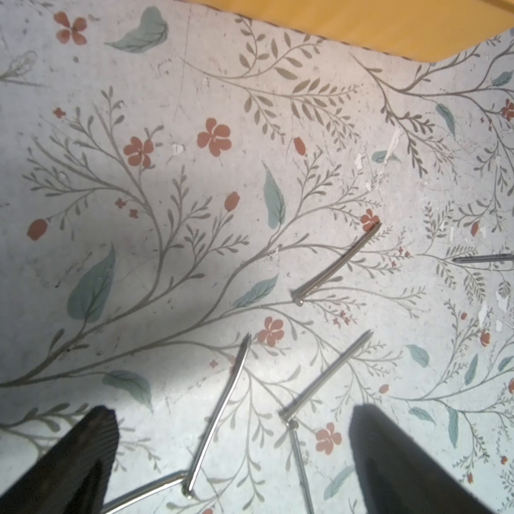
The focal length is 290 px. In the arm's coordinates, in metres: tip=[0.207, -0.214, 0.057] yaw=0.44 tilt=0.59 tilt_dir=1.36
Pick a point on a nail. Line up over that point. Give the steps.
Nail: pixel (318, 281)
Spot straight below the gripper: (195, 370)
Offset right in the picture ≈ 0.068 m
Offset up in the picture ≈ 0.038 m
Picture right, in the arm's axes = (cos(yaw), sin(yaw)) = (cos(0.44), sin(0.44)) = (0.905, 0.426)
Picture up, in the arm's axes = (-sin(yaw), cos(yaw)) = (-0.426, 0.905)
Move = offset right × picture right + offset up × picture up = 0.068 × (0.905, 0.426) + 0.038 × (-0.426, 0.905) = (0.045, 0.063) m
Target = tip + move = (0.207, -0.214) + (0.045, 0.063) = (0.252, -0.151) m
Distance to move = √(0.045² + 0.063²) = 0.077 m
Already lined up (within 0.02 m)? 0.077 ≥ 0.02, so no
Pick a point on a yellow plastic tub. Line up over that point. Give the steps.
Yellow plastic tub: pixel (426, 31)
Spot straight below the gripper: (195, 370)
Offset right in the picture ≈ 0.110 m
Offset up in the picture ≈ 0.156 m
Picture right, in the arm's axes = (cos(yaw), sin(yaw)) = (cos(0.44), sin(0.44)) = (0.905, 0.426)
Picture up, in the arm's axes = (-sin(yaw), cos(yaw)) = (-0.426, 0.905)
Move = offset right × picture right + offset up × picture up = 0.110 × (0.905, 0.426) + 0.156 × (-0.426, 0.905) = (0.033, 0.188) m
Target = tip + move = (0.207, -0.214) + (0.033, 0.188) = (0.240, -0.026) m
Distance to move = √(0.033² + 0.188²) = 0.191 m
Already lined up (within 0.02 m)? 0.191 ≥ 0.02, so no
